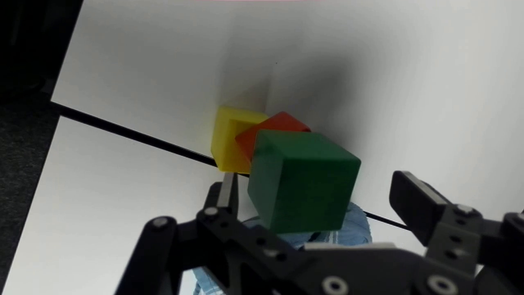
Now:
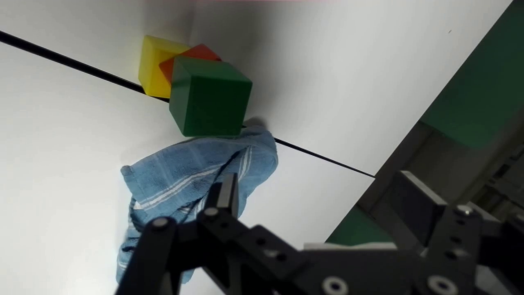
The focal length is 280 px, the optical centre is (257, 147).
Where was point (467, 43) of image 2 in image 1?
out of view
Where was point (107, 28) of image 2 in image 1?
[183, 101]
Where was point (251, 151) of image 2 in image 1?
[338, 232]
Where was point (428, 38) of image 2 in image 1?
out of view
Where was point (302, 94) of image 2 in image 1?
[393, 157]
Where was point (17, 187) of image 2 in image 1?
[82, 270]
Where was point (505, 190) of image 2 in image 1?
out of view
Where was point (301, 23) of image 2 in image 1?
[390, 79]
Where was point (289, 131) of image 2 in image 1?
[378, 202]
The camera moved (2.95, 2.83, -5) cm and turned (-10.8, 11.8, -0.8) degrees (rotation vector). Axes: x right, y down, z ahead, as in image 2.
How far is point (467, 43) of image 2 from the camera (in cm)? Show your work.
Same point in image 1: out of view, so can't triangulate
Estimated depth ≈ 59.5 cm
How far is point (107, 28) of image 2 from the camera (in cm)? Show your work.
Same point in image 1: (183, 101)
Lens distortion: small
Without the rotation = (183, 101) rotated by (10.8, -11.8, 0.8) degrees = (112, 36)
Parallax in y = 36 - 28 = 8 px, too small to triangulate
Estimated depth ≈ 28.5 cm
